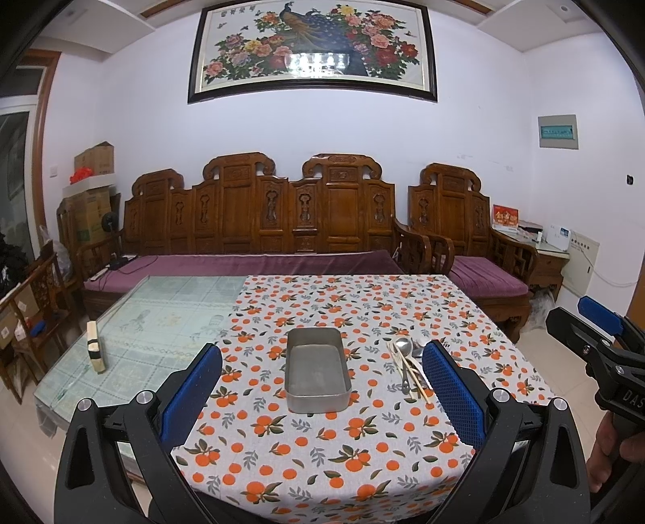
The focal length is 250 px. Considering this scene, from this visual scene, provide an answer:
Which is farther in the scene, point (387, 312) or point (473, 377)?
point (387, 312)

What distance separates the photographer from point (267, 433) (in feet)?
1.191

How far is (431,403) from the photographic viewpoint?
0.414 meters

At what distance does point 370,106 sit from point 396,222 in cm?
82.9

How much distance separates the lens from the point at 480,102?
1.306m

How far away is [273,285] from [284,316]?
21.8 centimetres

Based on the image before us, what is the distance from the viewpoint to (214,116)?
4.522 feet

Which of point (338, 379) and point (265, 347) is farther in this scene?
point (265, 347)

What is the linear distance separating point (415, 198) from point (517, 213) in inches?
36.97

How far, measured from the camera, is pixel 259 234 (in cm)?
158.3

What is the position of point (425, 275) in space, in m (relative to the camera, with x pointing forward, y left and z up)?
(1.002, -0.442, -0.007)

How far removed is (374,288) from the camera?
0.886 m

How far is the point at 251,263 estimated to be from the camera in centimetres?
141.6

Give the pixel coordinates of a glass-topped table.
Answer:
[161, 315]

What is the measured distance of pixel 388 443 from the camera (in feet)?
1.127

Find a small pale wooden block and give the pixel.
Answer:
[96, 347]

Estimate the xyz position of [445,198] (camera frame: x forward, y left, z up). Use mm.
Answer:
(1551, -879, 541)

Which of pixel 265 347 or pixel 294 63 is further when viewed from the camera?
pixel 294 63

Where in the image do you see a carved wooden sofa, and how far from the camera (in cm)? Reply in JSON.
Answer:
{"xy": [262, 225], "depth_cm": 157.8}

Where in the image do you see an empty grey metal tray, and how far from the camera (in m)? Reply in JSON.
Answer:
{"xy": [317, 403], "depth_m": 0.398}

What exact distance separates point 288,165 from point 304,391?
145.3 centimetres

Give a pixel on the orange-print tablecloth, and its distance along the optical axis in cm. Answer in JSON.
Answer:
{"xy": [323, 452], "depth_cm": 33.2}
